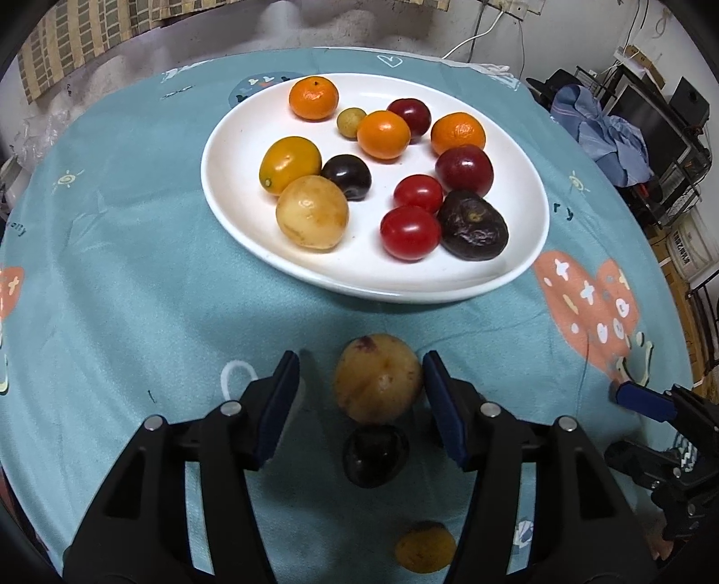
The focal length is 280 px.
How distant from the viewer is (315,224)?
127 mm

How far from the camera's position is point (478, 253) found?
15.0 centimetres

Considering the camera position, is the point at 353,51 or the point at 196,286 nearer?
the point at 196,286

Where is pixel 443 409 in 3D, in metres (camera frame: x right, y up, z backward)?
(0.030, -0.044, -0.087)

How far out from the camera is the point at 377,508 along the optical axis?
0.10 m

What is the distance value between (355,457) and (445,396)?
0.04 metres

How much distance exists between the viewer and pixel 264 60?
0.28 m

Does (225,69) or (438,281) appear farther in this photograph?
(225,69)

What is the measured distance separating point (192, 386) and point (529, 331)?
19.7 cm

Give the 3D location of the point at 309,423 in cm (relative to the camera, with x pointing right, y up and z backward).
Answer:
(-2.3, -6.5, -11.6)

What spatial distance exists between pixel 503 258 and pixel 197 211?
0.20m

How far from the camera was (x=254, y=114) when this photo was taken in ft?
0.61

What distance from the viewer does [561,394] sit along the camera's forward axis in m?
0.13

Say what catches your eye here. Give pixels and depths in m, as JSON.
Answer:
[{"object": "teal tablecloth", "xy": [135, 288], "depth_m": 0.129}, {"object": "white plate", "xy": [517, 270], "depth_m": 0.130}]

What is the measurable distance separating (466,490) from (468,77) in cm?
52.1

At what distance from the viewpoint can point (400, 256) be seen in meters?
0.14

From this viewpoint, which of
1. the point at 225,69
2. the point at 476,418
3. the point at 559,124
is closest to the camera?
the point at 476,418

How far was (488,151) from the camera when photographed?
214 millimetres
